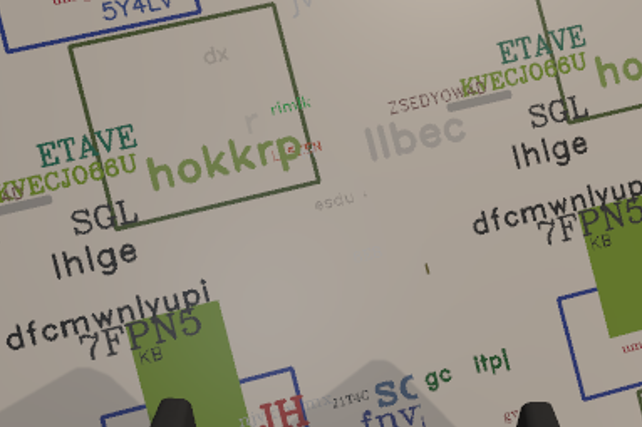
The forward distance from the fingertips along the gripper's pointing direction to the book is 1.9 cm.
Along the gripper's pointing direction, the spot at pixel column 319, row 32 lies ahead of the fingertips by 5.3 cm.
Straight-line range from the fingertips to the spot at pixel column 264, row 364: 1.9 cm.
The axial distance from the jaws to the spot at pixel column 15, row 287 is 1.8 cm.
